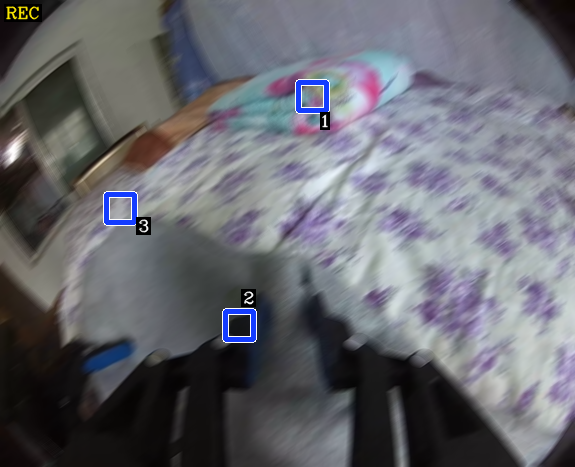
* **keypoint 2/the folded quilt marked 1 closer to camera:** keypoint 2
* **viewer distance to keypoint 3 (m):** 0.381
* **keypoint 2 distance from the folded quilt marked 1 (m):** 0.348
